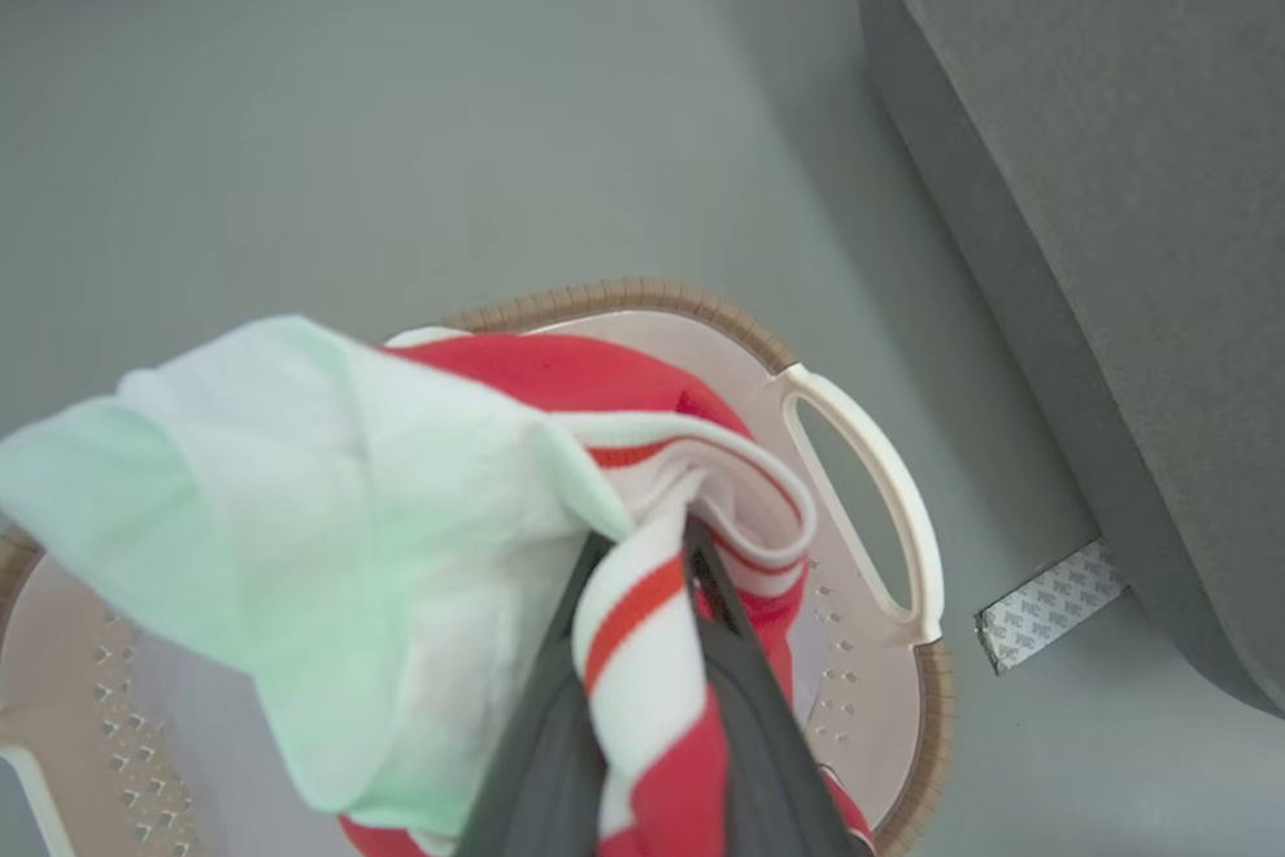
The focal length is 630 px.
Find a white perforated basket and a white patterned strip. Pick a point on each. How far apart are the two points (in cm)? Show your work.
White perforated basket: pixel (887, 703), depth ≈ 25.0 cm
White patterned strip: pixel (1049, 604), depth ≈ 43.1 cm
Offset across the image ≈ 18.6 cm
Depth offset = 43.1 − 25.0 = 18.1 cm
Total distance = √(offset across the image² + depth offset²) = √(18.6² + 18.1²) = 26.0 cm
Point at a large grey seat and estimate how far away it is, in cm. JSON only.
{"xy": [1231, 255], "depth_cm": 26.2}
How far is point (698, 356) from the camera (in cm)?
27.0
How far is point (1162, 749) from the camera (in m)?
0.425
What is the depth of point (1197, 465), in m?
0.308
